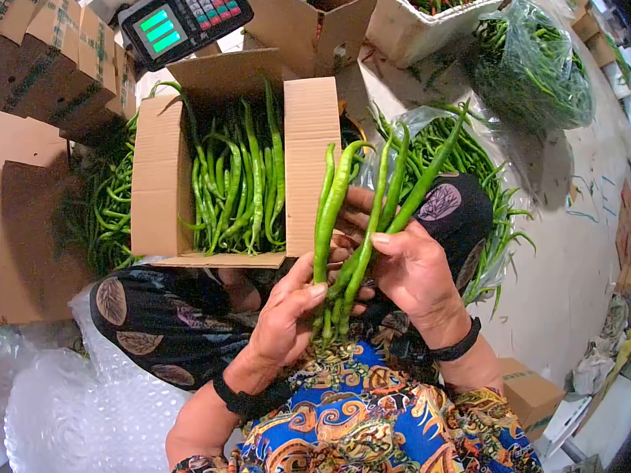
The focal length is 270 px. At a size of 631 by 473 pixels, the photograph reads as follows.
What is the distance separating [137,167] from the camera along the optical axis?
36.0 centimetres

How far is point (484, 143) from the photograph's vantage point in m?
0.683

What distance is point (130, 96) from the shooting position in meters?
0.611

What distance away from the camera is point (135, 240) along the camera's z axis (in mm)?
362

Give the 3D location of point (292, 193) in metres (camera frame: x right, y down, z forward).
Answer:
(-0.034, -0.064, 0.387)

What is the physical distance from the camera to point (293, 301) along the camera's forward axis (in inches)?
9.76

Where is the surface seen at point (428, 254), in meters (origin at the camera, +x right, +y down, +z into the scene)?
(0.099, 0.016, 0.217)

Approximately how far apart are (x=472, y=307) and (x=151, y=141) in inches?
37.19

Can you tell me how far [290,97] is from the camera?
385 mm

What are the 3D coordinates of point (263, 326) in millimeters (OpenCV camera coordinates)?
(-51, 91, 253)

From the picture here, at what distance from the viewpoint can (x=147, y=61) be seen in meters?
0.358

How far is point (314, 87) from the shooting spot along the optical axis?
1.238 ft

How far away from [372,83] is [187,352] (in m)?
0.808

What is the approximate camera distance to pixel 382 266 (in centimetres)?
27.0
